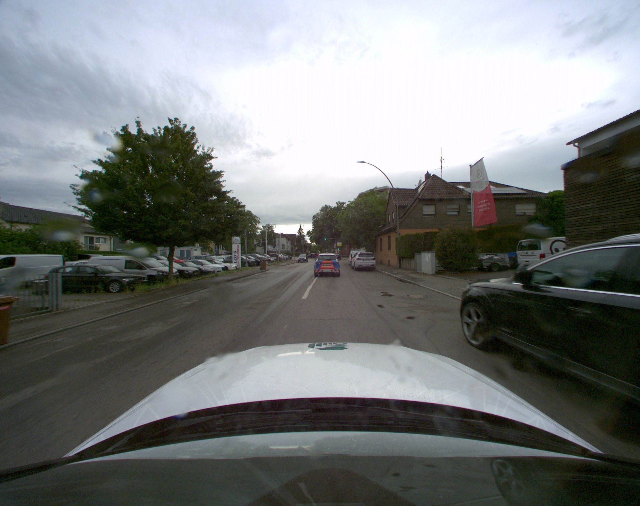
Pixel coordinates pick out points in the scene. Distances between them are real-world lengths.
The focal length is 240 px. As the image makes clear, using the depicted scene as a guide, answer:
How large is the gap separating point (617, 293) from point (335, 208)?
73.7 m

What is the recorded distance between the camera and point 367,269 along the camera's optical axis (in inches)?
862

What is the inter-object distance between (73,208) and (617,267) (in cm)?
1557

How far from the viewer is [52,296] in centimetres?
704

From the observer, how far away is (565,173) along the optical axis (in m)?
6.83

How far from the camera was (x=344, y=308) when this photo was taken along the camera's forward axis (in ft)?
21.6

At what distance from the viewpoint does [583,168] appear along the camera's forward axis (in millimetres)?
6361

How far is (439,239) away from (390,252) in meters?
8.93

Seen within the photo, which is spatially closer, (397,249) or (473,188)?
(473,188)

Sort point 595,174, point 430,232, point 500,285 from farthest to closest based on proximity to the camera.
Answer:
point 430,232 → point 595,174 → point 500,285

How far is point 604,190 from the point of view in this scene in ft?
19.4

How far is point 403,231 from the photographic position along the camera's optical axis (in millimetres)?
22498

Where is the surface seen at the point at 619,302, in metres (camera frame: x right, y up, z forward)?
(2.52, -0.43, 2.04)

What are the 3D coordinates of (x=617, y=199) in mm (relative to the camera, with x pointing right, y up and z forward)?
(6908, 1211, 5654)

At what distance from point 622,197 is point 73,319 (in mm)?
13793

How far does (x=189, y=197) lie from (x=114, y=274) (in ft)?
17.0

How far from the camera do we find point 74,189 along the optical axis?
1090cm

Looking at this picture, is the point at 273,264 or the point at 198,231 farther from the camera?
the point at 273,264

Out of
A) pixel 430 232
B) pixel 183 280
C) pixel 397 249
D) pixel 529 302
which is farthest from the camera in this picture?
pixel 397 249

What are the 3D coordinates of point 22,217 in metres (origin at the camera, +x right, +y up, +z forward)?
(-39.38, 4.38, 31.23)

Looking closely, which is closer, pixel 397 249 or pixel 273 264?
pixel 397 249

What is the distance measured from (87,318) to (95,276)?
265 inches

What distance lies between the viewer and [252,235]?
72.3m
